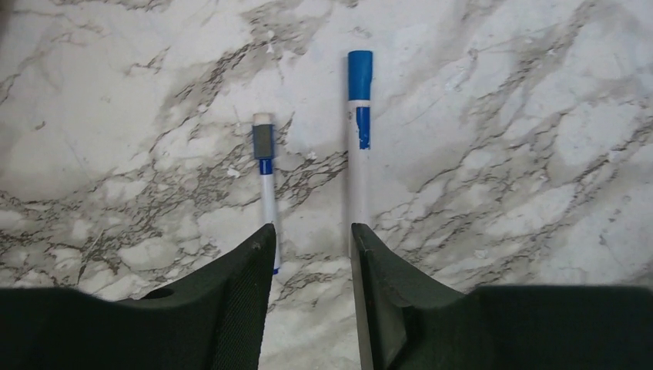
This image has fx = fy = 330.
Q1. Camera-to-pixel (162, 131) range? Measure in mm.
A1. 222

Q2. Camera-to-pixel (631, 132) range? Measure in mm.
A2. 246

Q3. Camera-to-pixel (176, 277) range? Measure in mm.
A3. 238

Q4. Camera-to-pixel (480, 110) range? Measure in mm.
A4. 236

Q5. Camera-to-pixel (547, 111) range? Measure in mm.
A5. 239

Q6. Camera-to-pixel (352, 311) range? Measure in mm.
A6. 252

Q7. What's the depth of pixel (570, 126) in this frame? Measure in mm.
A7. 242

